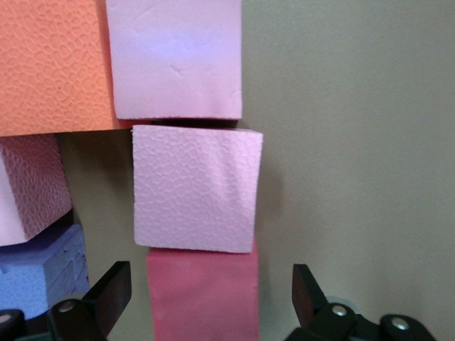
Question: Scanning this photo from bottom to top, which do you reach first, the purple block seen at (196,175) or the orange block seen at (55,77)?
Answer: the purple block

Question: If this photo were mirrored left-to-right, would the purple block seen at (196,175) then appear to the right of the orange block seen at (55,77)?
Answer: no

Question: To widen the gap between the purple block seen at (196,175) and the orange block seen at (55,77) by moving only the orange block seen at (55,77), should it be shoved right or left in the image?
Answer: left

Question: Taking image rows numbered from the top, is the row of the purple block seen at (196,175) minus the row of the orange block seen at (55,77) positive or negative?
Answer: positive

